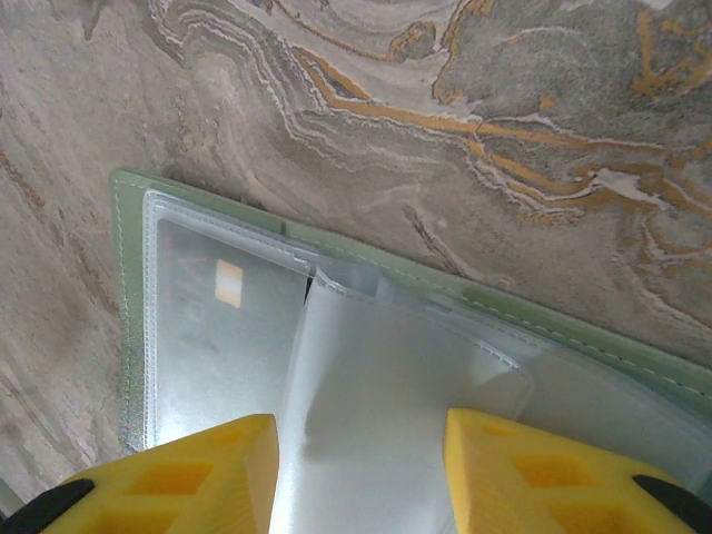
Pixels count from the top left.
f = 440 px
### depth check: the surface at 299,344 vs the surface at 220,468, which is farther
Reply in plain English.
Given the surface at 299,344 and the surface at 220,468, the farther one from the lens is the surface at 299,344.

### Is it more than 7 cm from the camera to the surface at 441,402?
yes

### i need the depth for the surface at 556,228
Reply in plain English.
From where the picture was taken, the surface at 556,228 is about 7.9 cm away.

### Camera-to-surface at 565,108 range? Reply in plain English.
Looking through the camera, the surface at 565,108 is about 7.4 cm away.

